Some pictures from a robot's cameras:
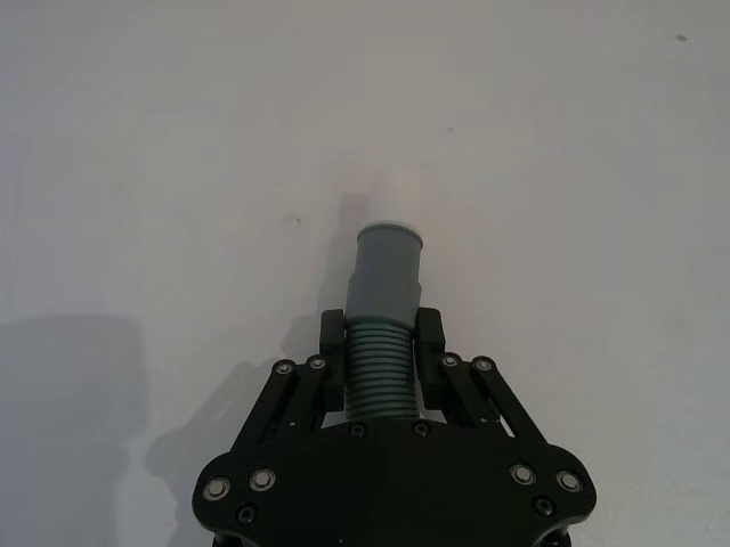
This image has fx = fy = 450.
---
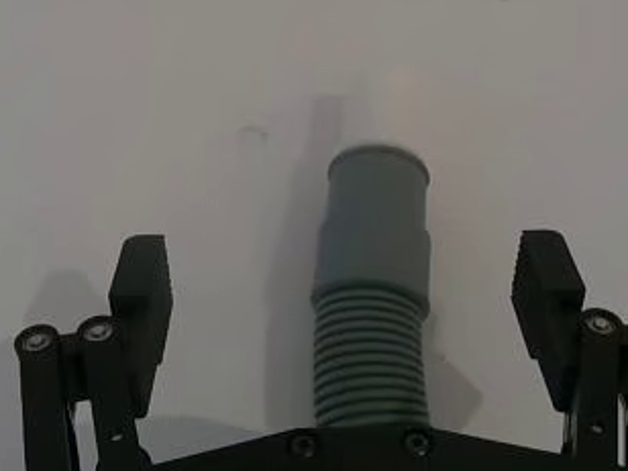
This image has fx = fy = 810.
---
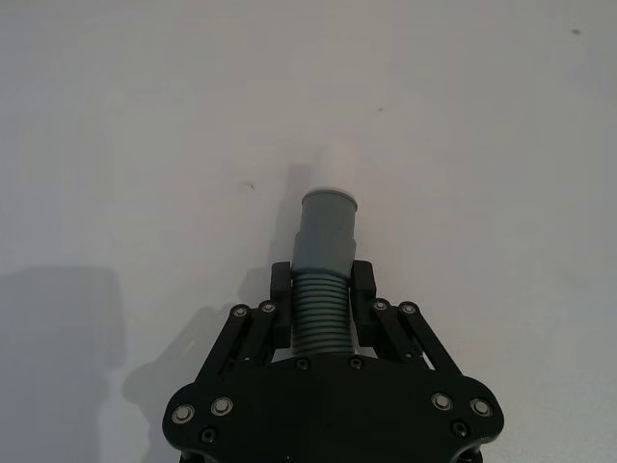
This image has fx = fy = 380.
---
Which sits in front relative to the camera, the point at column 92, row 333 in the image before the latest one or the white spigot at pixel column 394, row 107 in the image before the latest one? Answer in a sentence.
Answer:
Of the two, the point at column 92, row 333 in the image before the latest one and the white spigot at pixel column 394, row 107 in the image before the latest one, the one nearest the camera is the point at column 92, row 333 in the image before the latest one.
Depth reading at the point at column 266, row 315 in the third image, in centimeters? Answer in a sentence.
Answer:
The depth at the point at column 266, row 315 in the third image is 13.8cm.
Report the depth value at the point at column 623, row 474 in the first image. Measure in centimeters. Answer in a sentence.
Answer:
Relative to the camera, the point at column 623, row 474 in the first image sits at a depth of 14.6cm.
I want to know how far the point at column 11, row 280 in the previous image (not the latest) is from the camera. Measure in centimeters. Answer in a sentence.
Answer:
The point at column 11, row 280 in the previous image (not the latest) is at a depth of 19.8cm.
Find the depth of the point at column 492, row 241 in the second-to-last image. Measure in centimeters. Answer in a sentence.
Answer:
The camera sees the point at column 492, row 241 in the second-to-last image at a depth of 19.9cm.
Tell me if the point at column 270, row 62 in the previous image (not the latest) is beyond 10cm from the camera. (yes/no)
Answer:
yes
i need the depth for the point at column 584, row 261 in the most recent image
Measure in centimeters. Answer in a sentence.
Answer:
By my estimate, the point at column 584, row 261 in the most recent image is 17.0cm from the camera.
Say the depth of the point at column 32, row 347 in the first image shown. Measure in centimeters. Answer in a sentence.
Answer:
The estimated depth of the point at column 32, row 347 in the first image shown from the camera is 16.3cm.
